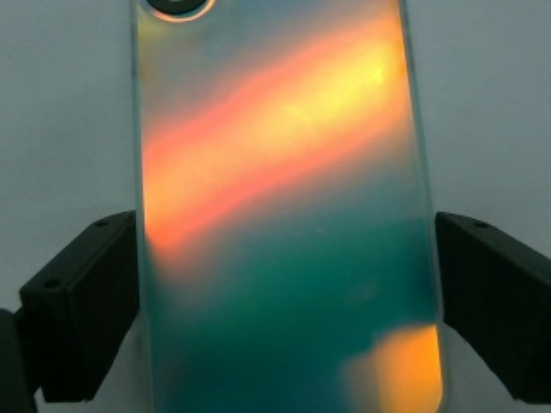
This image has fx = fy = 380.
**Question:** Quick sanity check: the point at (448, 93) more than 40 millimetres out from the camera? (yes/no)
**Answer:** Yes.

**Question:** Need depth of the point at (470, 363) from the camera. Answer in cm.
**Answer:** Approximately 8.9 centimetres.

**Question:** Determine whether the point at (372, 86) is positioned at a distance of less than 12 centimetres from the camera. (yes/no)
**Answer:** Yes.

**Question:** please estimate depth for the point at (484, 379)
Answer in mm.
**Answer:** Approximately 89 millimetres.

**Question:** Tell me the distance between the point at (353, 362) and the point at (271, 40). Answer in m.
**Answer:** Approximately 0.080 metres.

